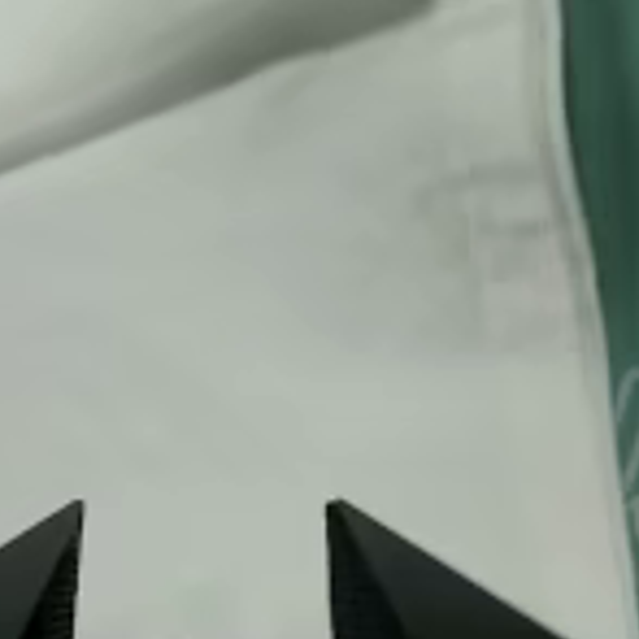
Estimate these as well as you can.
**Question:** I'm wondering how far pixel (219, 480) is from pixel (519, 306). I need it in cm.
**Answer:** approx 10.8 centimetres

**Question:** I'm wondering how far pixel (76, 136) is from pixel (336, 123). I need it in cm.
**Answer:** approx 9.2 centimetres

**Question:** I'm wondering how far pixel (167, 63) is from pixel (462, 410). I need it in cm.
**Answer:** approx 11.7 centimetres

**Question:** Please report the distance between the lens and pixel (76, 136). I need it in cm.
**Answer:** About 28.5 centimetres.

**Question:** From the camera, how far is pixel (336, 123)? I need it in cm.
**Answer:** Pixel (336, 123) sits about 23.3 centimetres away.

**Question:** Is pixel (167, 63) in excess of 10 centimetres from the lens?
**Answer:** Yes

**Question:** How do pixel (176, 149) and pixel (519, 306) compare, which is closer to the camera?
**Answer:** The closer one is pixel (519, 306).

